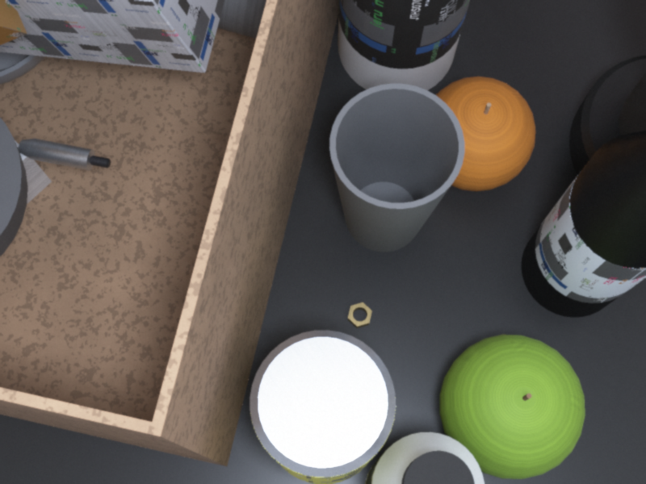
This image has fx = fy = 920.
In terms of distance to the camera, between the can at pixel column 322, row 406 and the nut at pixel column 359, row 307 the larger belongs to the nut.
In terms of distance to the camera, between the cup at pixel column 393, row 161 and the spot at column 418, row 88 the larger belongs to the cup at pixel column 393, row 161.
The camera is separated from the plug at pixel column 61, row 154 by 0.513 m.
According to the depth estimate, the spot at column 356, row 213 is 0.487 m from the camera.
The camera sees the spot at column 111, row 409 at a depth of 0.530 m.
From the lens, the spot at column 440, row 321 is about 0.547 m away.
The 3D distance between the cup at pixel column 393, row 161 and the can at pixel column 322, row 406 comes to 0.181 m.
